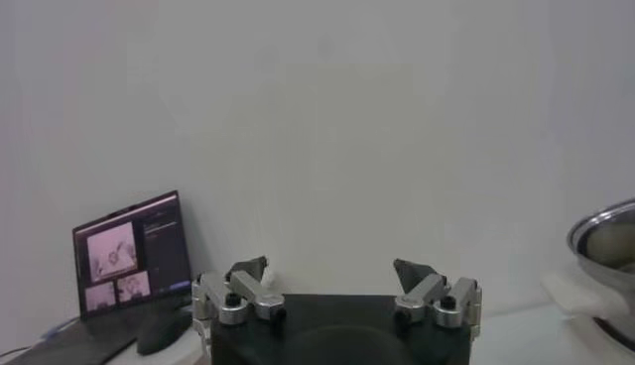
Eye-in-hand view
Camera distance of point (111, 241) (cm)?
83.8
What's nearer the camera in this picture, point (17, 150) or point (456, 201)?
point (456, 201)
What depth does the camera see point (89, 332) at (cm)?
70.7
